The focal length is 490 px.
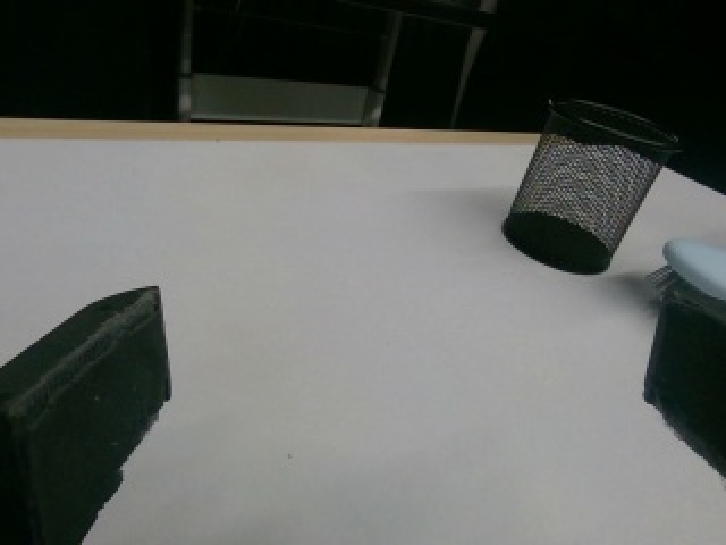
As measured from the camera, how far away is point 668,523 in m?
0.192

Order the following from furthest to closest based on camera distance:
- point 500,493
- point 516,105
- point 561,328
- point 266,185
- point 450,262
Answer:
point 516,105 > point 266,185 > point 450,262 > point 561,328 > point 500,493

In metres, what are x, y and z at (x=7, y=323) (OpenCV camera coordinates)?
(-0.148, 0.021, 0.204)

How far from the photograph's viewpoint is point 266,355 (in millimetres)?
221

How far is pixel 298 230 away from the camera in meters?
0.319

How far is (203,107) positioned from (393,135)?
125.3 centimetres

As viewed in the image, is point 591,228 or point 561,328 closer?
point 561,328

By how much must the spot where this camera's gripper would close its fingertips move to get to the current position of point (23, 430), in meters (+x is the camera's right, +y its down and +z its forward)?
(-0.046, 0.009, -0.061)

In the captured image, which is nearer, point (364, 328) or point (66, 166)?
point (364, 328)

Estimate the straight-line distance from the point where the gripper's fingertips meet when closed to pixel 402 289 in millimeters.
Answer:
176

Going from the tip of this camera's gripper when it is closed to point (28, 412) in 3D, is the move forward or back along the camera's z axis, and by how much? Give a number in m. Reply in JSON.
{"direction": "back", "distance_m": 0.061}

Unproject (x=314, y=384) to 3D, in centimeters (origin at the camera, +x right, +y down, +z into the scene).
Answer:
(-2.1, 4.8, 21.1)

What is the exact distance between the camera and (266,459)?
0.176 m

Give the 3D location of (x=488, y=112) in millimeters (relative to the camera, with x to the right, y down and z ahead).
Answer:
(462, -588, 1804)

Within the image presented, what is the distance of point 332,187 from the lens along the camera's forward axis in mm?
383

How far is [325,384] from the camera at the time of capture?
21.3 cm

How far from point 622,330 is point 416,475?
7.50 inches

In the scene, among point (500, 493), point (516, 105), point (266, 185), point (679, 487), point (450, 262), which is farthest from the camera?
point (516, 105)

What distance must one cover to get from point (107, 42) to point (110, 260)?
1.193 metres

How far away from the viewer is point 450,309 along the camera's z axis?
28.2 centimetres

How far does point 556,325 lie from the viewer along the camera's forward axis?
29.3 centimetres

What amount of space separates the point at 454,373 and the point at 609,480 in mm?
77

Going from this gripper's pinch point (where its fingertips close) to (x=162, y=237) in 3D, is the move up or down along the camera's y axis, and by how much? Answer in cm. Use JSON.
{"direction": "up", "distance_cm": 2.7}

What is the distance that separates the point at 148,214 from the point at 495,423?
0.227m

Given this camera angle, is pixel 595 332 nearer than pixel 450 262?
Yes

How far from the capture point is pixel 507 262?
0.343 metres

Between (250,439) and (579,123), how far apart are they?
0.270 m
